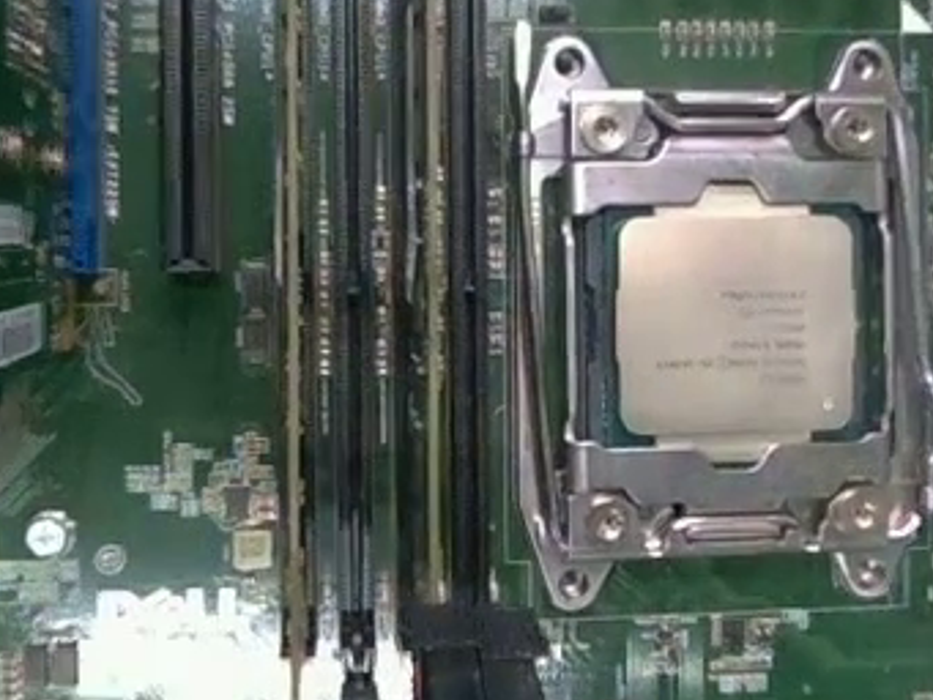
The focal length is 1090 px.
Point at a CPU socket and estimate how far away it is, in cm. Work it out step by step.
Location: (723, 310)
Endpoints: (726, 91), (726, 553)
Span in pixels = 553 - 91 = 462 px
True span ~ 8.3 cm
Distance = focal length * true span / span in pixels = 1090 * 8.3 / 462 = 19.6 cm
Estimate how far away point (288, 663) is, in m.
0.193
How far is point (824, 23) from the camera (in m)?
0.201
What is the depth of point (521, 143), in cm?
19.3
